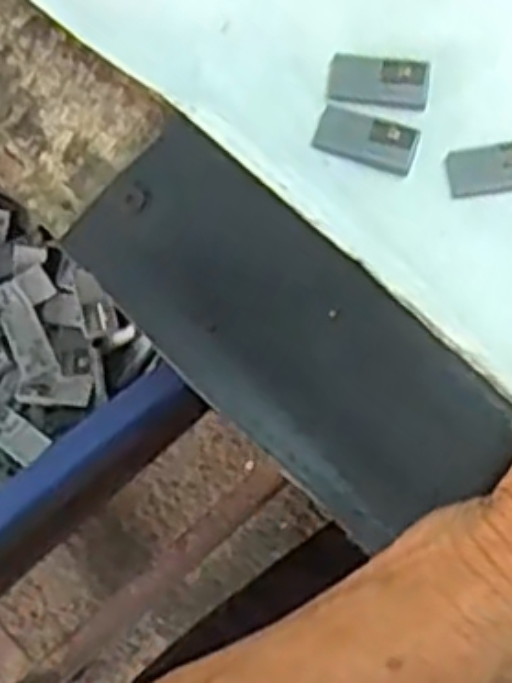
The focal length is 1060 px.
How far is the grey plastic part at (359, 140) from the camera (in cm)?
29.5
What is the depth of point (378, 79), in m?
0.299
